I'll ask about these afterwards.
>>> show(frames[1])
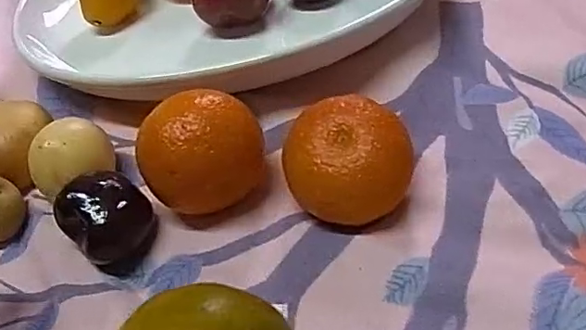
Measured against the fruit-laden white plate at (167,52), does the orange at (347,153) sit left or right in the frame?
right

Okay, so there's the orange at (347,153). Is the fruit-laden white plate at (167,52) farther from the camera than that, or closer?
farther

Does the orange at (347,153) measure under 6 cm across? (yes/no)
Yes

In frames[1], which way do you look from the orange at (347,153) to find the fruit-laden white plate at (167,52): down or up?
up

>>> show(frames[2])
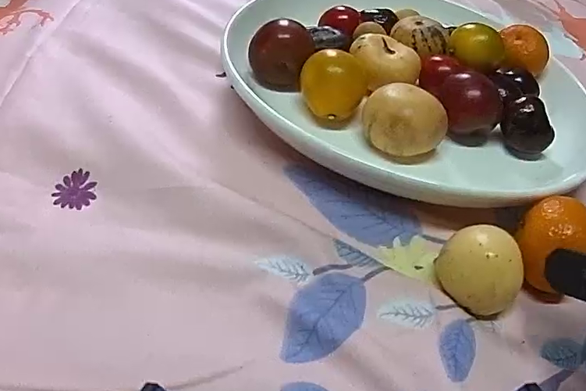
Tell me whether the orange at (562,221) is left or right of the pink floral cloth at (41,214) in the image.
right

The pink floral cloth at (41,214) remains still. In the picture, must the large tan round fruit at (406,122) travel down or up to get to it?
down

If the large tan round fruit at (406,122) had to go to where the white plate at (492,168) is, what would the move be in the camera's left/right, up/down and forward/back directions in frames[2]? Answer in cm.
5.5 right, then 1.7 down, then 3.0 forward

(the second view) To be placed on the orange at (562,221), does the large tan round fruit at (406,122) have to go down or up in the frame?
down

